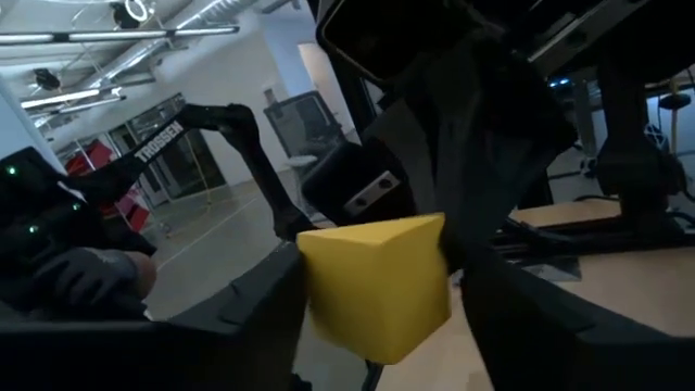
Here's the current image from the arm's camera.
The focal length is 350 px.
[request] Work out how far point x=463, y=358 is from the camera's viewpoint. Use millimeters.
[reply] 460
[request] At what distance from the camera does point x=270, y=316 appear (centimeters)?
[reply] 7.3
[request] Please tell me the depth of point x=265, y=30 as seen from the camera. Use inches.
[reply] 178.6
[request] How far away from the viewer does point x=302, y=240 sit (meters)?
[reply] 0.100
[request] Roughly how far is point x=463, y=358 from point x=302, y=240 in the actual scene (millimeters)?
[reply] 442
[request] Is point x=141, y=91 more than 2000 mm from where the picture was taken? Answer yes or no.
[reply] Yes
